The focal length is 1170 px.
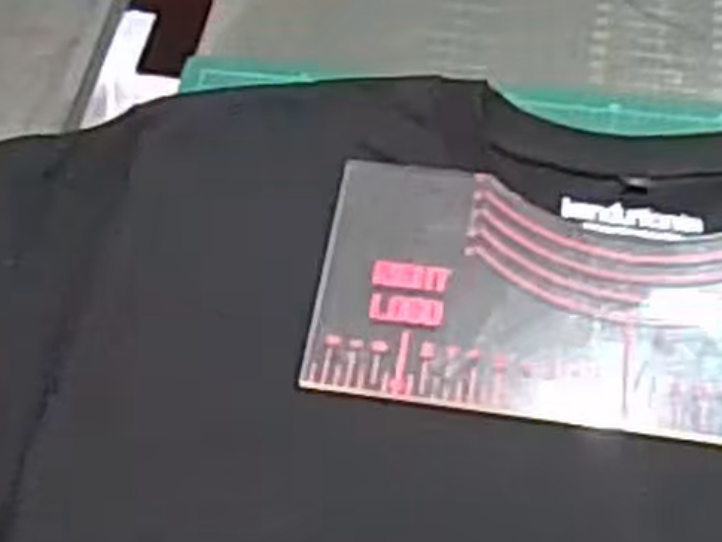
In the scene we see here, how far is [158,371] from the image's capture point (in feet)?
1.586

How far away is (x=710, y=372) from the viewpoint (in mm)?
471

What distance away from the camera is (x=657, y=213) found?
1.698ft

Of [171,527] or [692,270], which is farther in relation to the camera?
[692,270]

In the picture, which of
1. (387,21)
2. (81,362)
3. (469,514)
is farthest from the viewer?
(387,21)

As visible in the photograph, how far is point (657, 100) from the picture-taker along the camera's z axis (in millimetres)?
560

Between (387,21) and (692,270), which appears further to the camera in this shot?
(387,21)

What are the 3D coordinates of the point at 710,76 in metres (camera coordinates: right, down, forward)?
(0.167, -0.093, 0.569)

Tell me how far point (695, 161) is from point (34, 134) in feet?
1.020

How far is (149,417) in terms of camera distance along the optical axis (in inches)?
18.65

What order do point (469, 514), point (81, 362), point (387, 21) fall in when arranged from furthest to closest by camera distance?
point (387, 21) → point (81, 362) → point (469, 514)

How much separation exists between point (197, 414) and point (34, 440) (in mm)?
67

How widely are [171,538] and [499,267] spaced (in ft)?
0.583

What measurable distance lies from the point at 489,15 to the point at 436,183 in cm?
11.7

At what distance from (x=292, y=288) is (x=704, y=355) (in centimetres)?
17.2

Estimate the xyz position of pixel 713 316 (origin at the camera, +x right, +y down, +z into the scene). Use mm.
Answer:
(145, 19, 485)

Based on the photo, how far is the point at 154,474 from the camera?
1.516ft

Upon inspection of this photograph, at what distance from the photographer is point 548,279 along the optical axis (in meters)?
0.498

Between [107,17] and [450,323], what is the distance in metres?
0.261

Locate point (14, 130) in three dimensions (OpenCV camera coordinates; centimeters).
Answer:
(-16.9, -6.9, 56.9)

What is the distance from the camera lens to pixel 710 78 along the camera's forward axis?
56.8 centimetres

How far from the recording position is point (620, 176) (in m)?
0.530

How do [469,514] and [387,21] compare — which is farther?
[387,21]
